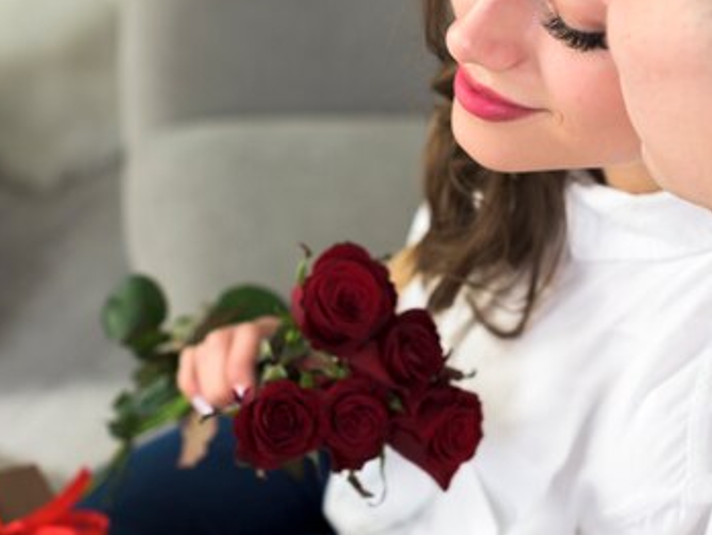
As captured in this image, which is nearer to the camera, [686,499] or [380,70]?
[686,499]

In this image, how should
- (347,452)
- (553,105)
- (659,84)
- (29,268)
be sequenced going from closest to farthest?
(659,84) → (553,105) → (347,452) → (29,268)

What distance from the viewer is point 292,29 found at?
2.05 m

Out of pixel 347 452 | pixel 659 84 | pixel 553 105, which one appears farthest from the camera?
pixel 347 452

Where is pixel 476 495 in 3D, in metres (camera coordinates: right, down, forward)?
(0.08, 0.16, 1.21)

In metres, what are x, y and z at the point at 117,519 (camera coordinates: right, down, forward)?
(-0.20, 0.21, 1.45)

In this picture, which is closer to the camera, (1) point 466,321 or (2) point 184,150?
(1) point 466,321

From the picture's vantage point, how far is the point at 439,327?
1.29 m

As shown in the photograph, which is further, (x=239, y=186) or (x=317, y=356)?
(x=239, y=186)

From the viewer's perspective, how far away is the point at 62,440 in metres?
2.23

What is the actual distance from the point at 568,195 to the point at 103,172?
1.58m

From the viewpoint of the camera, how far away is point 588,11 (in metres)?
0.89

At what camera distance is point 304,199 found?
73.0 inches

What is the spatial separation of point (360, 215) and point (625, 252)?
71 cm

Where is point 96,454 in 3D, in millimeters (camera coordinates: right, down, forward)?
(-329, 237, 2205)

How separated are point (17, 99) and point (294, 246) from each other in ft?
3.38

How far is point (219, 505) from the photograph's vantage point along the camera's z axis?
147 centimetres

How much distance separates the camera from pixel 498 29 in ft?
3.04

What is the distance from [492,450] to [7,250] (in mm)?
1454

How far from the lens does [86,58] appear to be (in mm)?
2778

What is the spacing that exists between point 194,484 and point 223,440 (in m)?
0.05

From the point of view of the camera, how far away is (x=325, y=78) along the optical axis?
81.1 inches
